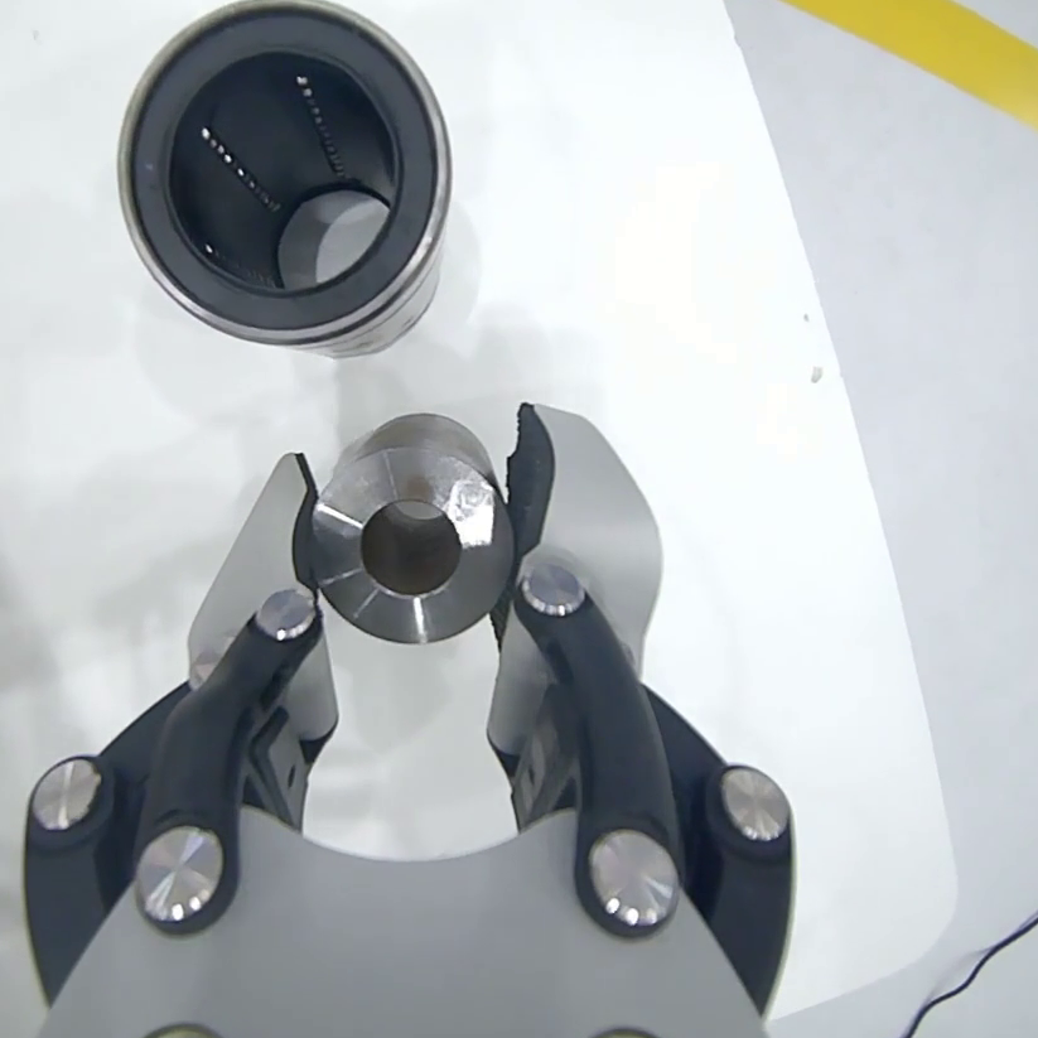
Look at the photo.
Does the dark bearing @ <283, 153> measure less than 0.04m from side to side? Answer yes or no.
No.
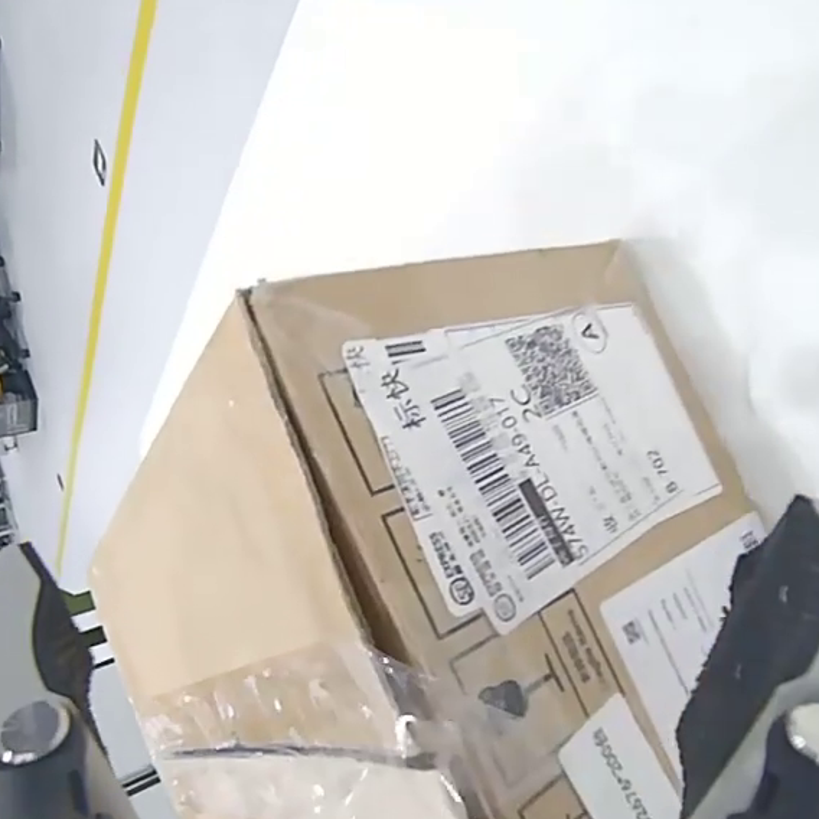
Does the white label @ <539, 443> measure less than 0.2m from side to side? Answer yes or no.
Yes.
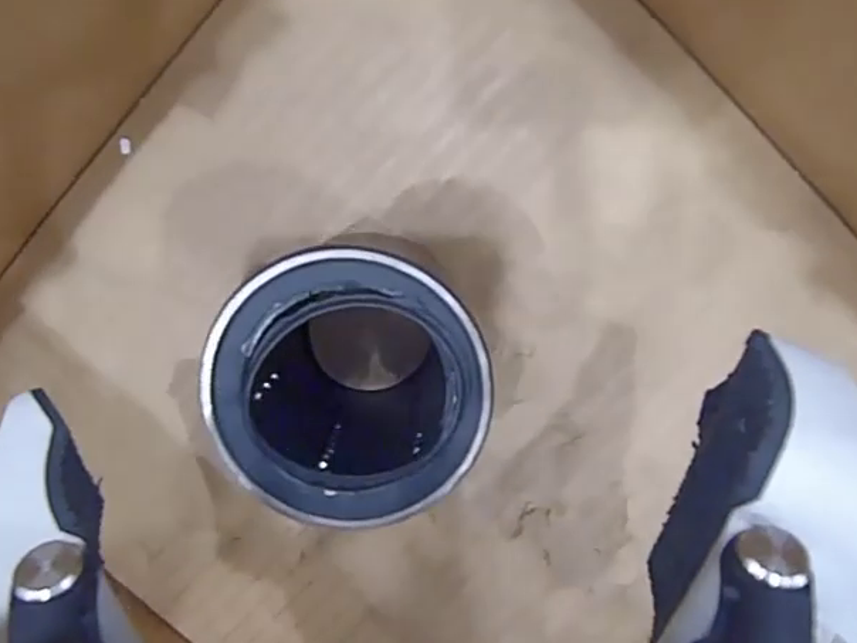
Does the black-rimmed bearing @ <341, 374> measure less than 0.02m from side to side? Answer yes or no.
No.
